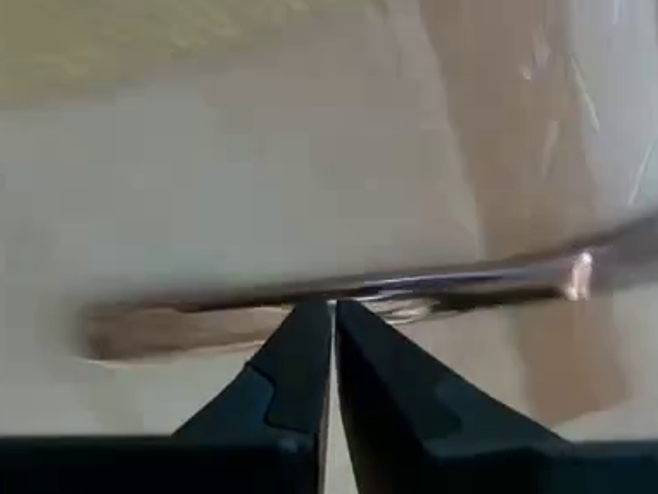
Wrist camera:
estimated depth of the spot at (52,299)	12.0 cm
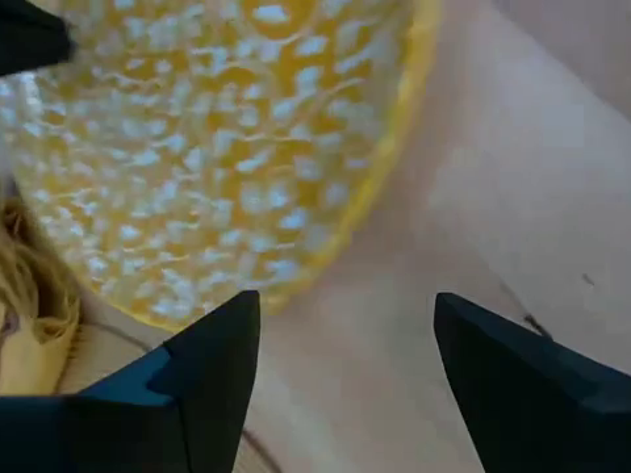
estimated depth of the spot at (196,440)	6.3 cm
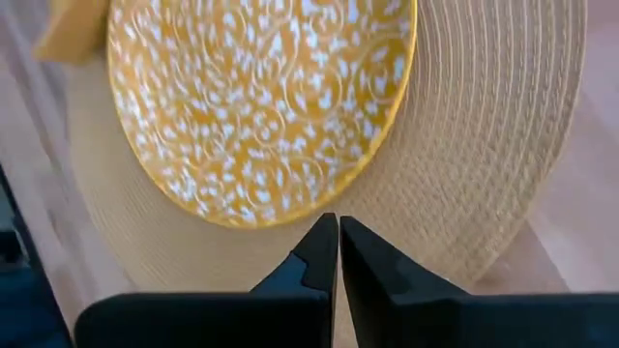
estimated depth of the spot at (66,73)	29.7 cm
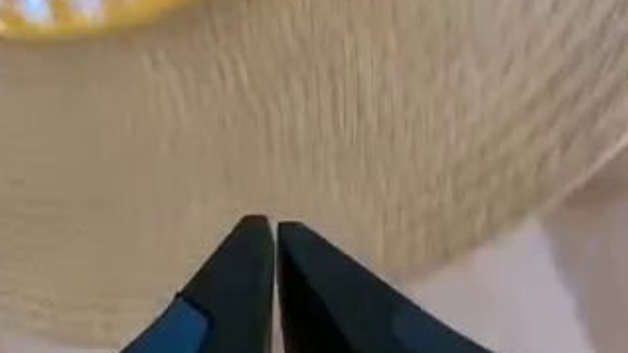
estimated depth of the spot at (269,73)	15.8 cm
